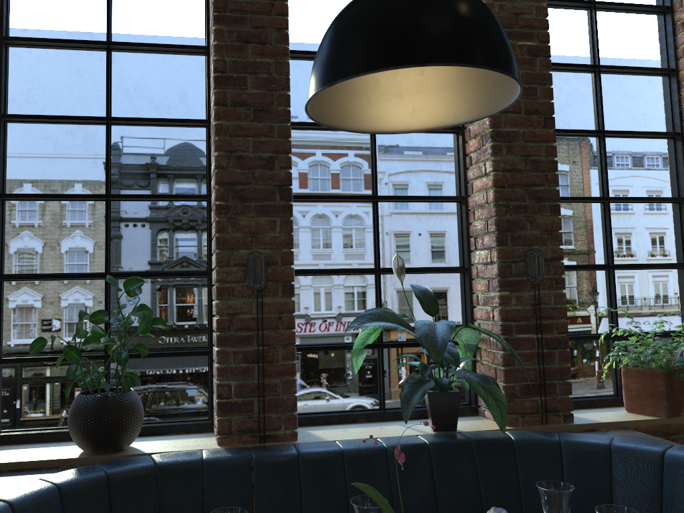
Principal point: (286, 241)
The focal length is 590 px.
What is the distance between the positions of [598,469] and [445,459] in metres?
0.55

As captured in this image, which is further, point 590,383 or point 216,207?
point 590,383

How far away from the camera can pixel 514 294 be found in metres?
2.55

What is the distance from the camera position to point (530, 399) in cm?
252

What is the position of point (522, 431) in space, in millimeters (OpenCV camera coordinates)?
(959, 770, 2388)

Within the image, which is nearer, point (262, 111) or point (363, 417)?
point (262, 111)

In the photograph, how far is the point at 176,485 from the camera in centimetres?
205

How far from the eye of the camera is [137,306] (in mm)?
2416

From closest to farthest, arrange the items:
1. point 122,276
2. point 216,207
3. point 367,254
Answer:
1. point 216,207
2. point 122,276
3. point 367,254

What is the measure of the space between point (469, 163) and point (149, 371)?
5.72 ft

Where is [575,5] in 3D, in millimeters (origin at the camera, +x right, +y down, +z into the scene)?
(1494, -1222, 3045)

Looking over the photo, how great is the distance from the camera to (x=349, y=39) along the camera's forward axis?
1.31 meters

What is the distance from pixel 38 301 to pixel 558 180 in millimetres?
2324

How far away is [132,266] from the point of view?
256 cm

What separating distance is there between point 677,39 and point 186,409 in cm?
310

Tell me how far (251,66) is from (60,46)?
34.6 inches

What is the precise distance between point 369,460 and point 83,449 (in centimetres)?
107

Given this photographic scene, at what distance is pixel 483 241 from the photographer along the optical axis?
267 cm

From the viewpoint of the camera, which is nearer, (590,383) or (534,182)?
(534,182)

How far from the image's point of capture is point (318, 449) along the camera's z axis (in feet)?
7.22

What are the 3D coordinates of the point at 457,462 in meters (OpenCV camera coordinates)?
(0.66, 0.84, 2.24)

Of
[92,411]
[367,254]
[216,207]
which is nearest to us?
[92,411]

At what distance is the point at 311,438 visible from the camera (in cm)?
236
